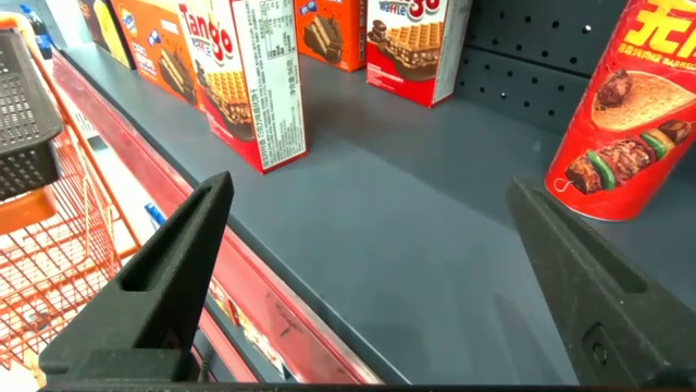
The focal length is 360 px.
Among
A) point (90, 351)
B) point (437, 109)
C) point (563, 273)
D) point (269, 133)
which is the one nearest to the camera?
point (90, 351)

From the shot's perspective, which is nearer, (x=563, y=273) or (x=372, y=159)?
(x=563, y=273)

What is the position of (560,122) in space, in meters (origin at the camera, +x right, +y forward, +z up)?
(0.215, 0.357, 0.073)

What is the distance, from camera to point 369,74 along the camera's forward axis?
17.59 inches

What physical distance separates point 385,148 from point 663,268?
0.743 ft

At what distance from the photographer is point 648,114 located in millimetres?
215

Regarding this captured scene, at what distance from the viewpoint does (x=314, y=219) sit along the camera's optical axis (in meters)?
0.274

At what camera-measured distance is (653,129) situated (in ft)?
0.713

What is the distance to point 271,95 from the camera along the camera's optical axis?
0.906 feet

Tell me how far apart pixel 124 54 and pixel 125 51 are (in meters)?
0.012

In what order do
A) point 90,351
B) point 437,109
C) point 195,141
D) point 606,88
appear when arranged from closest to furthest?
point 90,351
point 606,88
point 195,141
point 437,109

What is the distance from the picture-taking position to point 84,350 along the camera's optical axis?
0.207ft

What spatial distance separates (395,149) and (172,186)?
213 mm

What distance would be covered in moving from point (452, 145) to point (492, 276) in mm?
153

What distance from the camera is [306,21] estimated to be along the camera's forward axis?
1.637ft

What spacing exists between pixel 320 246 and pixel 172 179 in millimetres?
167

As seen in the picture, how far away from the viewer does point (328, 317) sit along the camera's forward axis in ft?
0.706

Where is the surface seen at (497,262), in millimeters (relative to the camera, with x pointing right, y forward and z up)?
(103, 242, -46)

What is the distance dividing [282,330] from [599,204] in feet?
0.805

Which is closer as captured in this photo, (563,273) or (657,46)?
(563,273)

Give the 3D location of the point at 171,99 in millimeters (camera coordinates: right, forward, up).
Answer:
(-206, 417, 113)

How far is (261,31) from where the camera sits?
242 millimetres

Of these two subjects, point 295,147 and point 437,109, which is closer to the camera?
point 295,147
